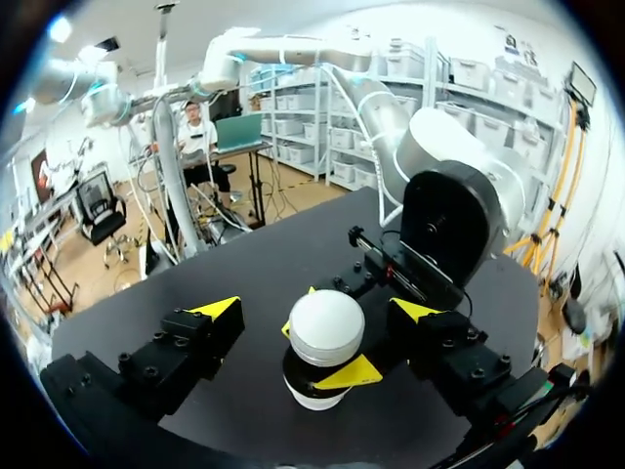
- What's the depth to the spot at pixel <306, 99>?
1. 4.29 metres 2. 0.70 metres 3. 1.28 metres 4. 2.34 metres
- 4.
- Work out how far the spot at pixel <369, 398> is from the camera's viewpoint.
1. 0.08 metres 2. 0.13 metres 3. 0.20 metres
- 3.
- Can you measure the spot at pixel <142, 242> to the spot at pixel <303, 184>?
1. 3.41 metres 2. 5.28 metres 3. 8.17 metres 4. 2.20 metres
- 4.
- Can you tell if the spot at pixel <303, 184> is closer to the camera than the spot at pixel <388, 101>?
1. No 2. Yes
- 1.
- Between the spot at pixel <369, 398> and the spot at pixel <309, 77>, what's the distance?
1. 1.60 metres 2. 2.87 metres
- 2.
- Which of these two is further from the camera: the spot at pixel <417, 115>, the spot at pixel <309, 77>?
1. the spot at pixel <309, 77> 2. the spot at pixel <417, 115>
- 1.
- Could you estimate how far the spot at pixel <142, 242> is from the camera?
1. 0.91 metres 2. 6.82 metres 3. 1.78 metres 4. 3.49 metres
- 3.
